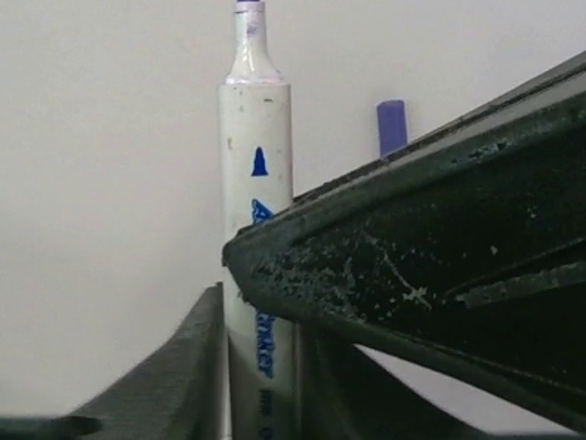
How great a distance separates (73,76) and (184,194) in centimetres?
6.2

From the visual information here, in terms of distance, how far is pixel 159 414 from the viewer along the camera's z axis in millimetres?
77

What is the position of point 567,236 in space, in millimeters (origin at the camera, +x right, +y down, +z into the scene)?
(40, 2, 94)

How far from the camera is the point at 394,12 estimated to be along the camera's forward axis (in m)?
0.28

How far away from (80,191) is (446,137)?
17.0cm

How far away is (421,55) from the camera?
0.29 meters

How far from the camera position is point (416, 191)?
99 millimetres

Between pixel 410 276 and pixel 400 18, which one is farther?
pixel 400 18

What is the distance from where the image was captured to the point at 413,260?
4.06 inches

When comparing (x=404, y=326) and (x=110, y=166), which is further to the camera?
(x=110, y=166)

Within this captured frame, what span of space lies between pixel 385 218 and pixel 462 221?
1.2 cm

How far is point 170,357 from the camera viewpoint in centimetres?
9.9

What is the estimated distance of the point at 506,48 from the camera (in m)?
0.31

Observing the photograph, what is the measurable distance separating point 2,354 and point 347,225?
19.3 cm

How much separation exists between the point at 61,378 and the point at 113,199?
7.8cm

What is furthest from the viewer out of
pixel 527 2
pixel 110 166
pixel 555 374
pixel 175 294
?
pixel 527 2

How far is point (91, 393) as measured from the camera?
0.868 ft

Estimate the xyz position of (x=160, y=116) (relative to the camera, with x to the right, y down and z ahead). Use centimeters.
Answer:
(-5.1, -4.0, 24.6)

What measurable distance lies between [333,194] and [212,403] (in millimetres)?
38

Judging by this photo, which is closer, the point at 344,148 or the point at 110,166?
the point at 110,166

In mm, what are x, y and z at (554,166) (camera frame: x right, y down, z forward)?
(37, -8, 92)

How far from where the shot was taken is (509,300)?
100 mm

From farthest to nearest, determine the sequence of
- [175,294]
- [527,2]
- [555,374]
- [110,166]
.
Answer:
[527,2]
[175,294]
[110,166]
[555,374]
